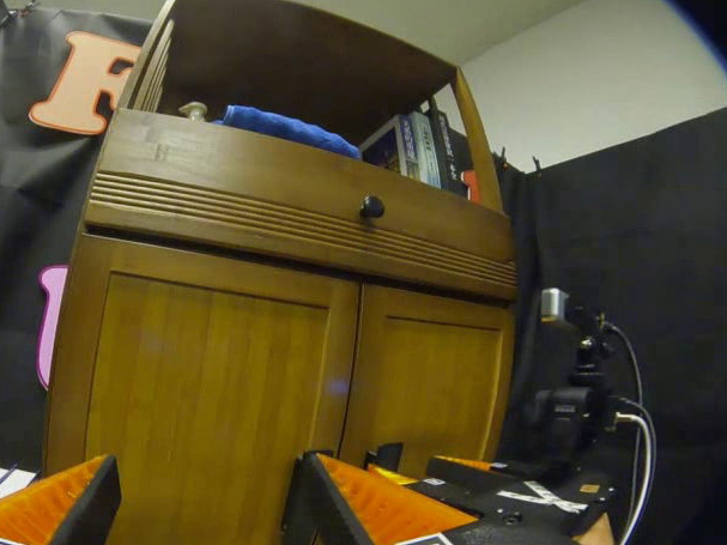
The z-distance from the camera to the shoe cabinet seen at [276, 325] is 32.6 cm.
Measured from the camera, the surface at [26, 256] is 51.9 cm away.
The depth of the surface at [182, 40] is 57.1 cm.
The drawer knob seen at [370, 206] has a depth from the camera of 39.3 cm.
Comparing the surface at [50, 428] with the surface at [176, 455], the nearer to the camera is the surface at [50, 428].
